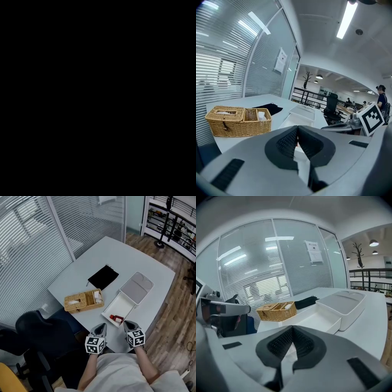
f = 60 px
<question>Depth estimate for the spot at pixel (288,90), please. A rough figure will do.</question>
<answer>The camera is 2.1 m from the spot at pixel (288,90).</answer>
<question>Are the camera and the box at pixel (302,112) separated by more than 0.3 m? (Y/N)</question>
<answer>Y</answer>
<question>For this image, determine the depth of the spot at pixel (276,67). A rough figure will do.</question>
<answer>Close to 1.0 m.</answer>
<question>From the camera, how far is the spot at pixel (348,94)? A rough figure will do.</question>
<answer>I'd estimate 3.2 m.</answer>
